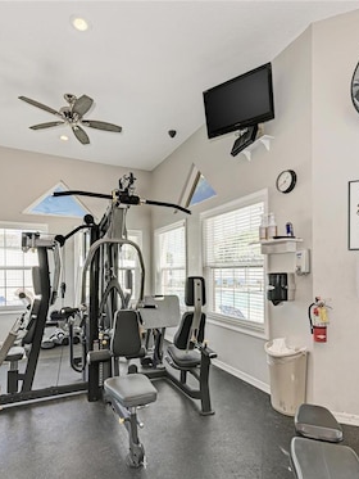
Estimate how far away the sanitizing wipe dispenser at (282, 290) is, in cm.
292.2
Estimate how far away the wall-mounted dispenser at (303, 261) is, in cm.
275.3
